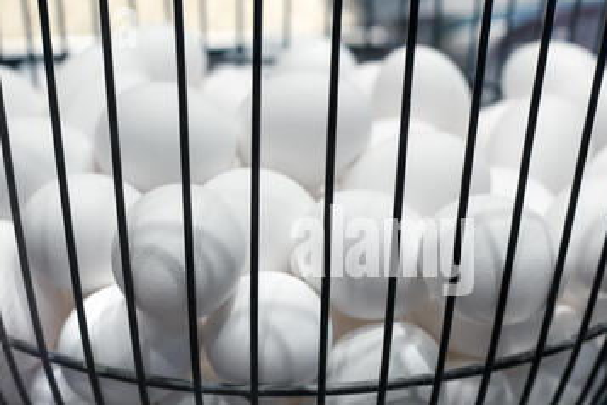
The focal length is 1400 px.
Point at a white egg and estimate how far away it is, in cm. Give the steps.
Pixel: (420, 171)
Edge pixels: (349, 171), (488, 171)
Size in pixels = 488 - 349 = 139 px
Actual size ~ 5.4 cm
Depth = focal length * actual size / size in pixels = 1400 * 5.4 / 139 = 54.4 cm
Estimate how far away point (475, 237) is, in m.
0.503
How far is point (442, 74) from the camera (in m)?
0.635
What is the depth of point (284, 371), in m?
0.511
